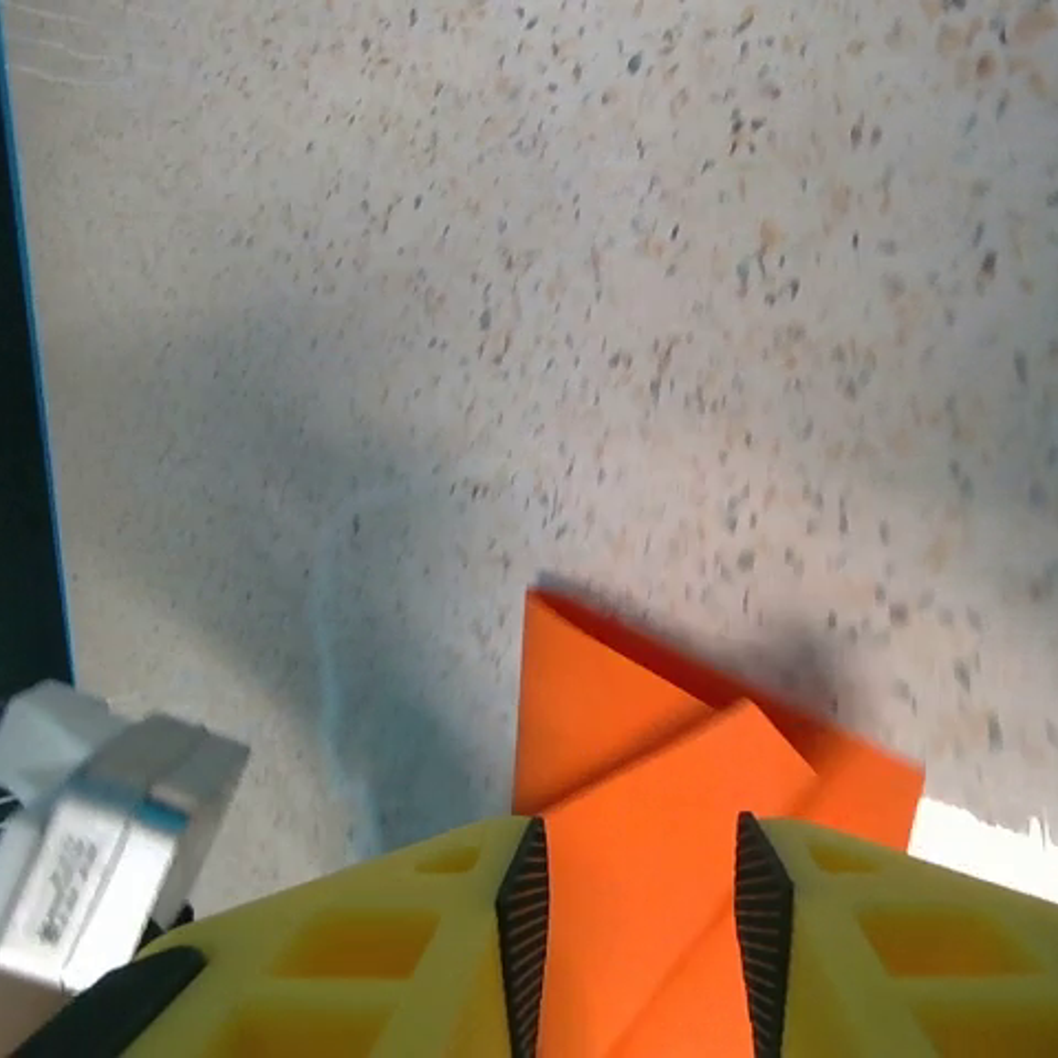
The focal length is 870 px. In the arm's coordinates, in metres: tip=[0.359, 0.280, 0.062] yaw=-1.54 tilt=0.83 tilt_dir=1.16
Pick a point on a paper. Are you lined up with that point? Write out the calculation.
Paper: at (627, 717)
Where the gripper would land if lowered vertically: (897, 727)
Error right in the image: about -0.055 m
Error up in the image: about -0.011 m
Image right, in the arm's axes = (cos(yaw), sin(yaw)) = (cos(-1.54), sin(-1.54)) = (0.031, -1.000)
Image up, in the arm's axes = (-sin(yaw), cos(yaw)) = (1.000, 0.031)
Move = error right * image right + error up * image up = -0.055 * (0.031, -1.000) + (-0.011) * (1.000, 0.031) = (-0.013, 0.055) m
New position = tip + move = (0.359, 0.280) + (-0.013, 0.055) = (0.346, 0.335) m
Length of the move = sqrt((-0.013)^2 + 0.055^2) = 0.057 m
Lined up (within 0.02 m)? 0.057 >= 0.02, so no
